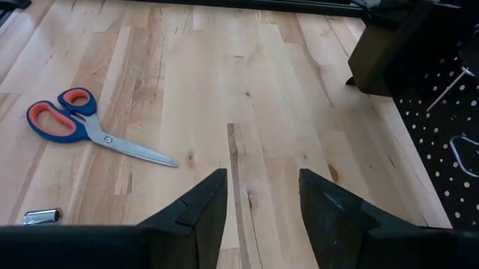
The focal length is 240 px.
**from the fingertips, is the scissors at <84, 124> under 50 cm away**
yes

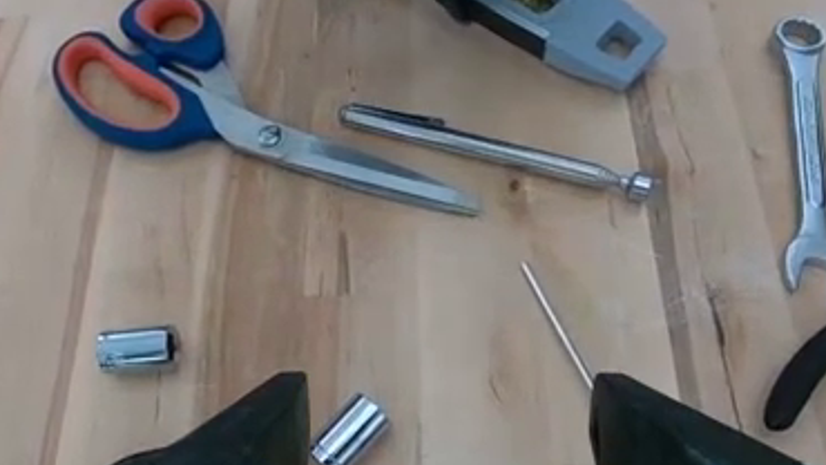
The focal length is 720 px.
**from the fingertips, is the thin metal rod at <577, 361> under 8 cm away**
no

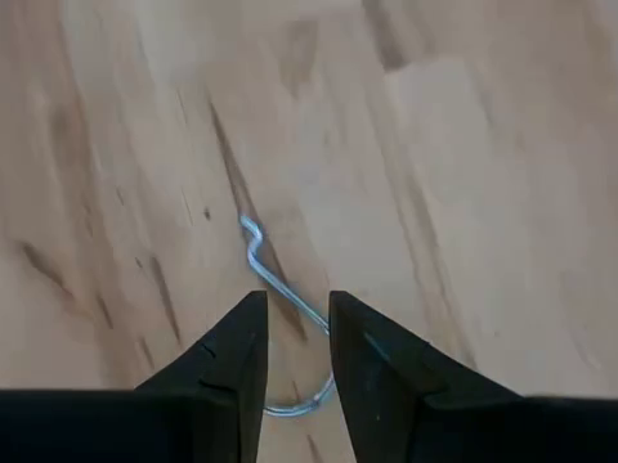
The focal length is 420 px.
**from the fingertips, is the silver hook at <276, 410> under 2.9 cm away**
no

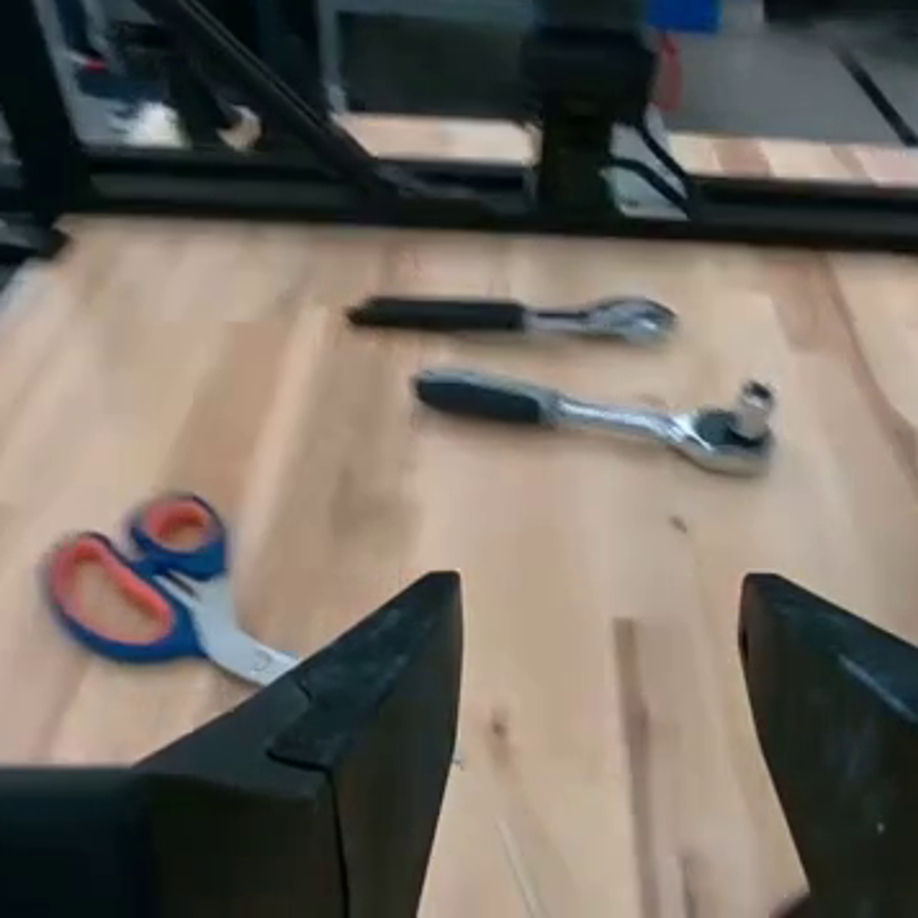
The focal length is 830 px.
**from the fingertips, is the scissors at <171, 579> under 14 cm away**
no

